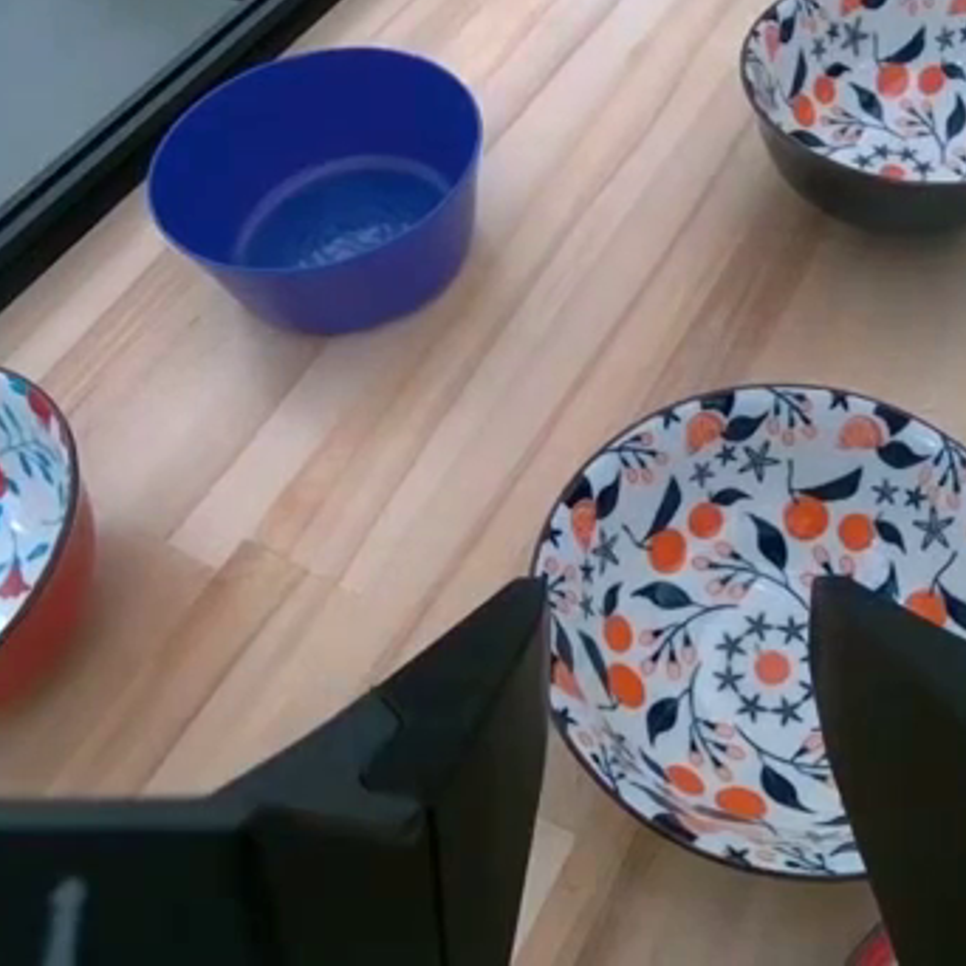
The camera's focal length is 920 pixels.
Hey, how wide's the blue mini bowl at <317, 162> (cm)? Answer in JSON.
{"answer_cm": 11.5}
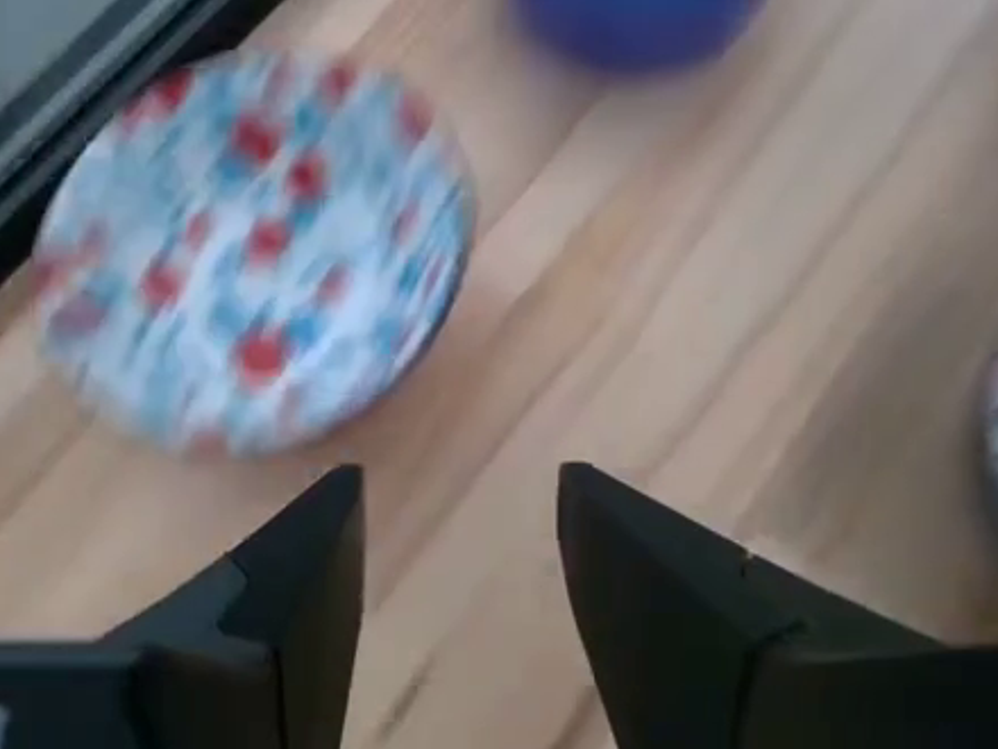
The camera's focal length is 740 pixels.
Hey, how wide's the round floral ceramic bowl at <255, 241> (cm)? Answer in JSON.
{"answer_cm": 12.0}
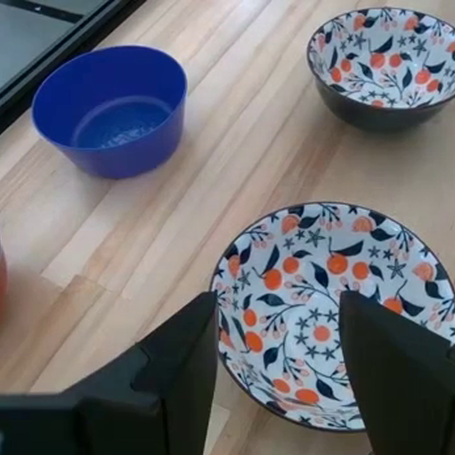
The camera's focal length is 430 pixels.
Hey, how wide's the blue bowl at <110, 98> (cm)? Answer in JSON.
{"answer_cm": 11.4}
